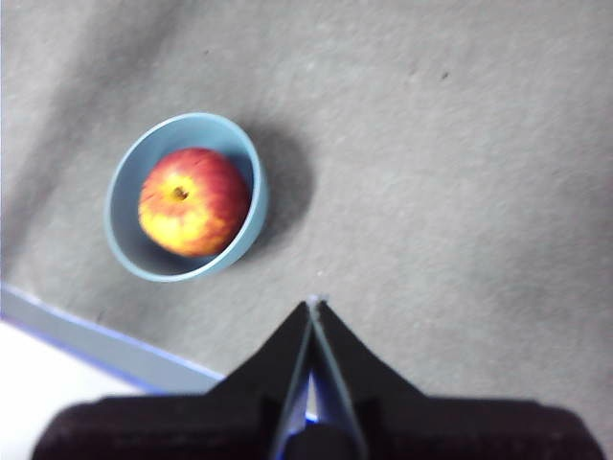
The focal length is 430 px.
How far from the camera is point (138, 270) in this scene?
0.958 feet

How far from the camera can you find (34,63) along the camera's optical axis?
48.0 cm

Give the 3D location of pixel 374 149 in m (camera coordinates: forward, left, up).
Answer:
(0.322, -0.045, 0.059)

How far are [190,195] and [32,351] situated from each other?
231 millimetres

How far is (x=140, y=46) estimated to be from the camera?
1.412ft

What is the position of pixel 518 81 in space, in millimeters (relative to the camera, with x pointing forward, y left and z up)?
(300, -141, 102)

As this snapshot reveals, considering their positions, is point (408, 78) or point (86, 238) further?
point (86, 238)

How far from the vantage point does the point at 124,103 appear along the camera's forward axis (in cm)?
41.8

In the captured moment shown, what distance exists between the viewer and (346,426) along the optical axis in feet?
0.26

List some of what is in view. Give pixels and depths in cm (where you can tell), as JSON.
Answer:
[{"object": "red-yellow apple", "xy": [192, 201], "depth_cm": 28.0}, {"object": "blue bowl", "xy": [251, 166]}, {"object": "table", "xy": [460, 192], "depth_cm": 29.4}]

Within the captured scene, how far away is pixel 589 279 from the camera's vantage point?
258 mm

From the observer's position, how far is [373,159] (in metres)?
0.32

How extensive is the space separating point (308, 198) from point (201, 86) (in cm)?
15.7

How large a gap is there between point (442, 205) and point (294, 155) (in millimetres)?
121

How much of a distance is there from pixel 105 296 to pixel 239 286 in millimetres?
126

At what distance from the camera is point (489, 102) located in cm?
30.3

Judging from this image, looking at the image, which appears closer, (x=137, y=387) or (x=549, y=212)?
(x=549, y=212)

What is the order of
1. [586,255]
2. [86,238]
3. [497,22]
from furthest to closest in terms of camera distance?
1. [86,238]
2. [497,22]
3. [586,255]
